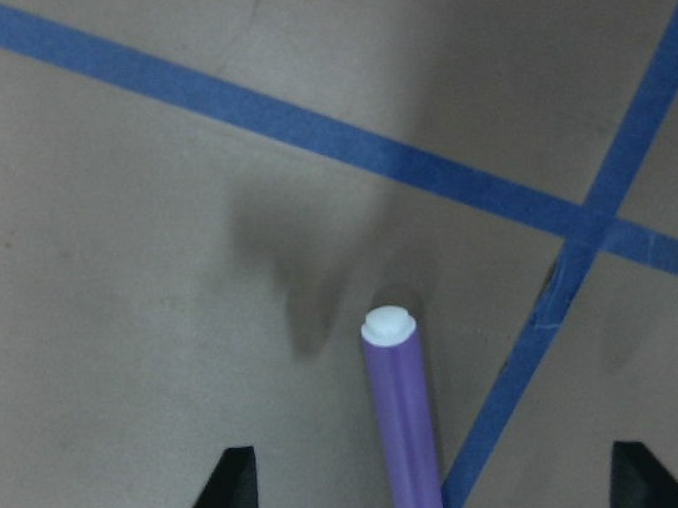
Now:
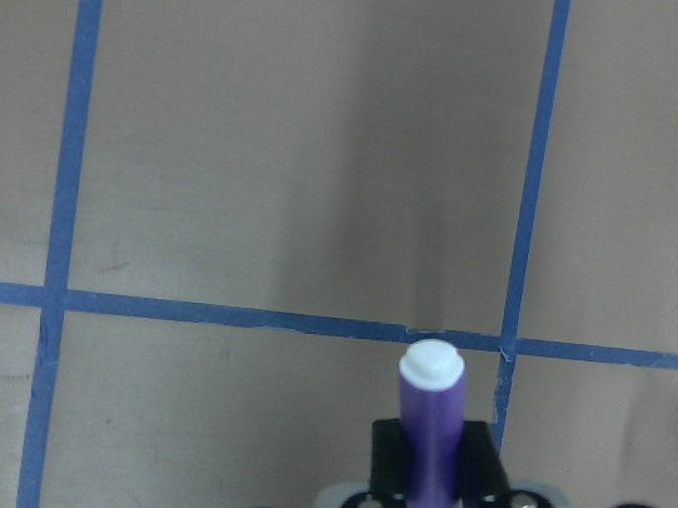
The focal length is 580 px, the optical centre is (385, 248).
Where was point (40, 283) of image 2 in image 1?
[579, 199]
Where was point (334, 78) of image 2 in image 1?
out of view
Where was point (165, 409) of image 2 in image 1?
[676, 422]
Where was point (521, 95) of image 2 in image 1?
out of view
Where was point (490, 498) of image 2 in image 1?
on the gripper
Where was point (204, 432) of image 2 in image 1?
out of view
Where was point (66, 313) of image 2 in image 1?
[600, 255]
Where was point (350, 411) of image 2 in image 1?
out of view
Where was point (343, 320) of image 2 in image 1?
out of view
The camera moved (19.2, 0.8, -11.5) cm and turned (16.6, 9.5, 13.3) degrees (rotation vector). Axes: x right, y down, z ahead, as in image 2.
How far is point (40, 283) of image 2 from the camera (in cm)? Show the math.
Same point in image 1: (579, 199)
Lens distortion: small
Corrected for the turn = (579, 199) rotated by (-16.6, -9.5, -13.3) degrees = (482, 335)
Shift in x = 482 - 40 = 442 px
Pixels from centre = 482 - 385 = 97 px
Depth = (focal length * move right - pixels from centre * move ahead) / shift = (580 * 19.2 - 97 * (-11.5)) / 442 = (11136 - (-1115.5)) / 442 = 12251.5 / 442 = 27.7 cm
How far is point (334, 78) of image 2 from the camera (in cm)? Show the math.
Same point in image 1: out of view, so can't triangulate
Depth by eye ~ 30.4 cm
